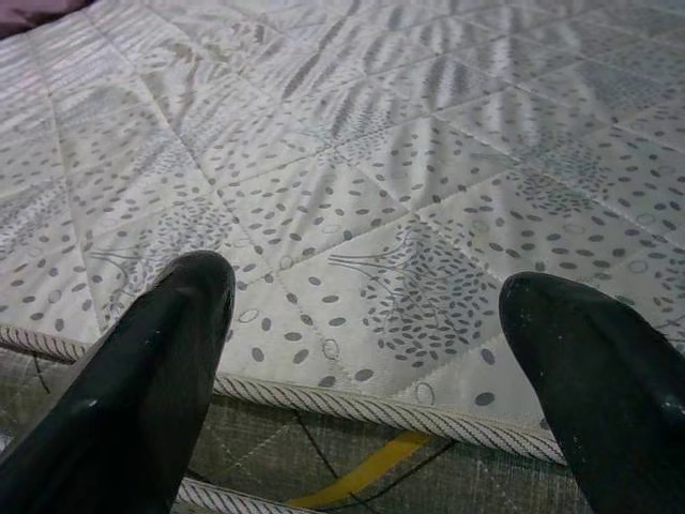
### Could you estimate how far the spot at (x=338, y=488) is from the camera?
Somewhere near 19.8 cm.

### Quick sanity check: the spot at (x=447, y=446) more than 8 cm out from the camera? (Y/N)
Y.

### camera to the spot at (x=473, y=162) distance pls
Its depth is about 31.7 cm.

### What's the range from the camera to the spot at (x=214, y=213)?
It's about 29.9 cm away.

### Could you estimate how far the spot at (x=477, y=498) is from the camera?
I'd say 18.2 cm.

### the depth at the spot at (x=298, y=74)?
46.1 cm or so.

